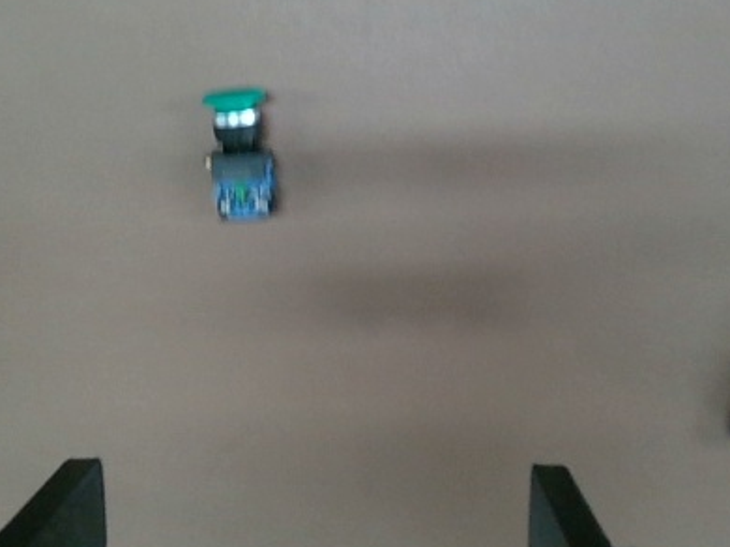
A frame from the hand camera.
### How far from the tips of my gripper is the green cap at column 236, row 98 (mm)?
301

